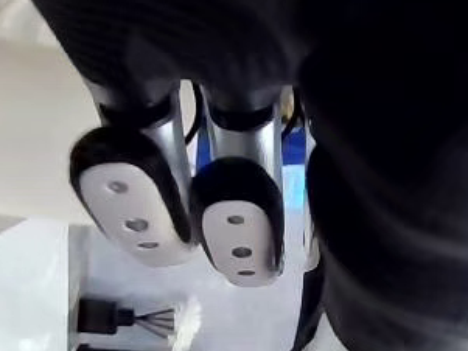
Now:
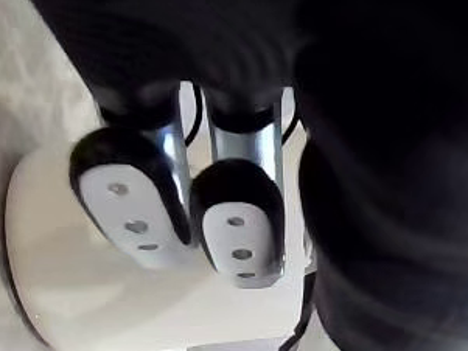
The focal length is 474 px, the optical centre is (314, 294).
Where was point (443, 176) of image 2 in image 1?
on the gripper
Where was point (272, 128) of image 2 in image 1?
on the gripper
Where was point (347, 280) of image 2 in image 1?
on the gripper
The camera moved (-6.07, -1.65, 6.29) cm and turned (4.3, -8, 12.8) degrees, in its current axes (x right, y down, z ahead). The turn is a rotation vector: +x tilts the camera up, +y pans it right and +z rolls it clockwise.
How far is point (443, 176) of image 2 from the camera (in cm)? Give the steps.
Match in image 1: it moves with the camera, so can't triangulate
Estimated depth ≈ 6.5 cm
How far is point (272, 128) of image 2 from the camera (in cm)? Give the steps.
Match in image 1: it moves with the camera, so can't triangulate
Estimated depth ≈ 10.4 cm
